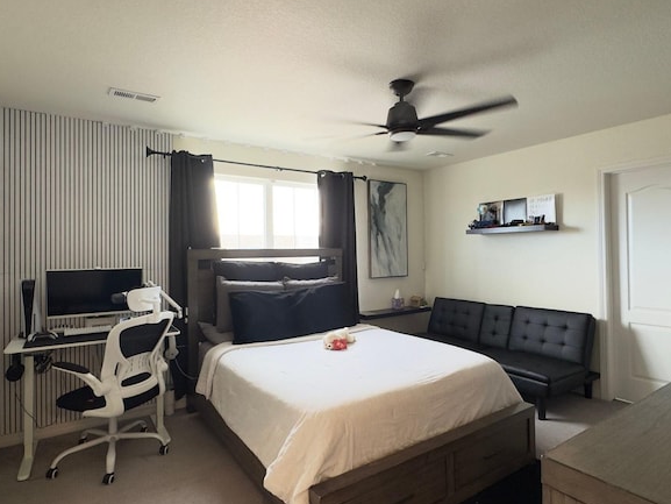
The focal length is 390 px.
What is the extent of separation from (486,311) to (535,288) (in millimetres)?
556

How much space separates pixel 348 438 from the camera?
1818 mm

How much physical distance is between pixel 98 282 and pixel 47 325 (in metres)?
0.46

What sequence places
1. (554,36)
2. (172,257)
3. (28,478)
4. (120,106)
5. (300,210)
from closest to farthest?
1. (554,36)
2. (28,478)
3. (120,106)
4. (172,257)
5. (300,210)

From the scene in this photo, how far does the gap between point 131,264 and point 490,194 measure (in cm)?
375

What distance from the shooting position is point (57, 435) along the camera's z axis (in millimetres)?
3065

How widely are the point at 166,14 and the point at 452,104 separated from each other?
1941mm

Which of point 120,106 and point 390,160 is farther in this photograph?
point 390,160

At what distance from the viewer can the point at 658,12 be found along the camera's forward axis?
1768 millimetres

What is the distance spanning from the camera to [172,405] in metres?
3.45

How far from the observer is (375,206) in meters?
4.81

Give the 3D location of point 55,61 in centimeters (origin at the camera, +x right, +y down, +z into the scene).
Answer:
(-156, -106, 222)

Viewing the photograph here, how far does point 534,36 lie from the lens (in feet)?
6.50

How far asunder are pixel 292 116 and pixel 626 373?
12.1 ft

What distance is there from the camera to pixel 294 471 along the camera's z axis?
1.76m

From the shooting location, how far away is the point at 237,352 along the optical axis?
9.27ft

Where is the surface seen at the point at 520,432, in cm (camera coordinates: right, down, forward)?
(115, 112, 243)

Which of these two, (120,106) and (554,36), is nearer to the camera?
(554,36)

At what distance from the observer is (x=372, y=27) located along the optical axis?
1893 mm

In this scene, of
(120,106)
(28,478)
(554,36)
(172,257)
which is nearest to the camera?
(554,36)

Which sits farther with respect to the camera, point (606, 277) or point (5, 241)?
point (606, 277)

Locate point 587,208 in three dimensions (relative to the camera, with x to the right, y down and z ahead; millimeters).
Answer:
(2365, -403, 3632)

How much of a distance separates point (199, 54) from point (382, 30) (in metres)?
1.00
